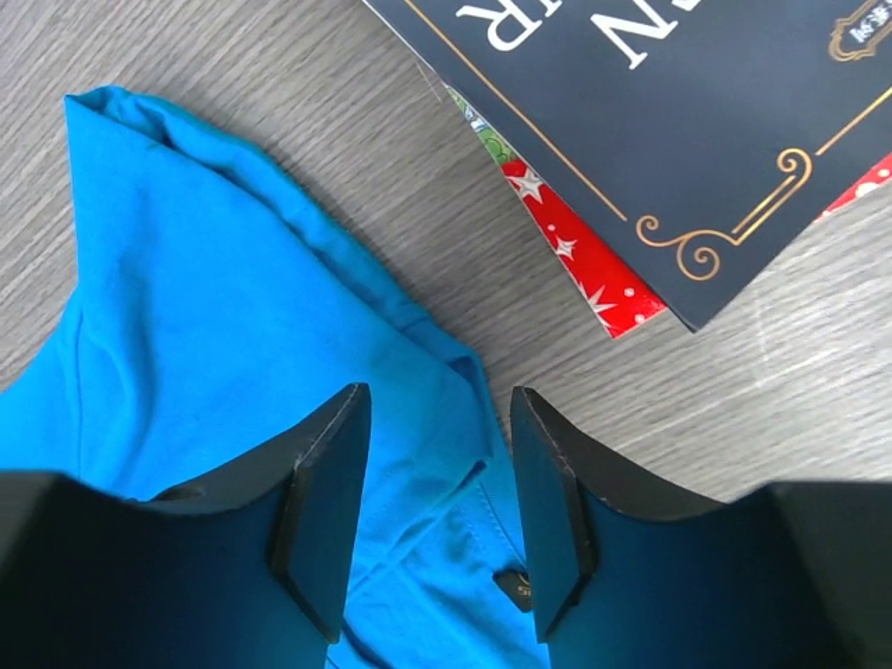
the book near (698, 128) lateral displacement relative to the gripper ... 50 mm right
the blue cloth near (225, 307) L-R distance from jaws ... 68 mm left
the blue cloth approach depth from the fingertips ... 35 mm
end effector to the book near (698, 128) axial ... 13 mm
